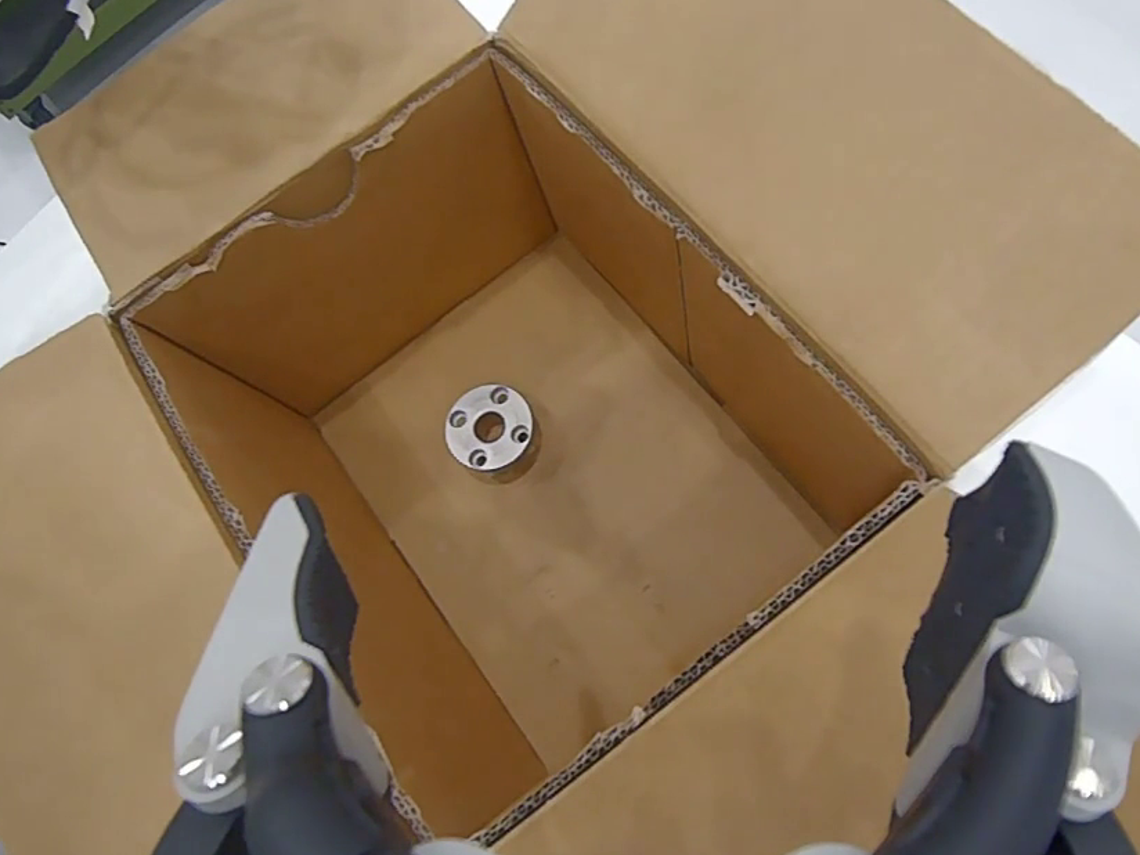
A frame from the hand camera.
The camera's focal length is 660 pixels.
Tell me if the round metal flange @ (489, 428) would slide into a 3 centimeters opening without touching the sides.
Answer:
no
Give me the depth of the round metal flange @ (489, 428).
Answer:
418 millimeters
